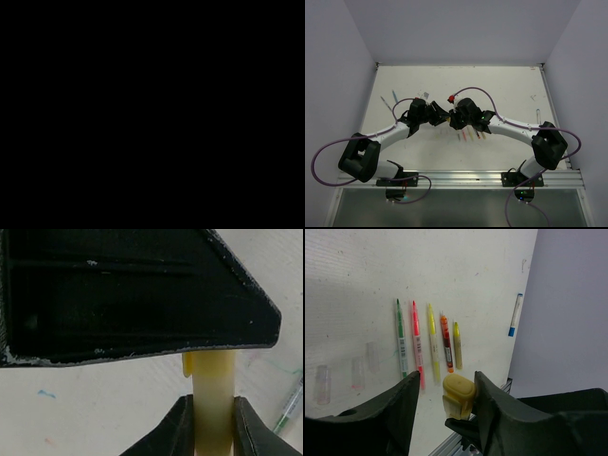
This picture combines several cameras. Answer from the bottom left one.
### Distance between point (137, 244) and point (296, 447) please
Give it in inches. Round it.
7 in

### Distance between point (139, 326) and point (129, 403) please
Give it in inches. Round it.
7 in

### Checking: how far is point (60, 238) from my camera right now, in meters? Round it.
The depth is 0.10 m.

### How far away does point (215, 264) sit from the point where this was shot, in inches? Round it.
4 in.

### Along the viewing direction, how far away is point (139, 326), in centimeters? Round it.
Looks like 11 cm.

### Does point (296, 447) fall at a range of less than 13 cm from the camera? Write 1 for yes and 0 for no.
0

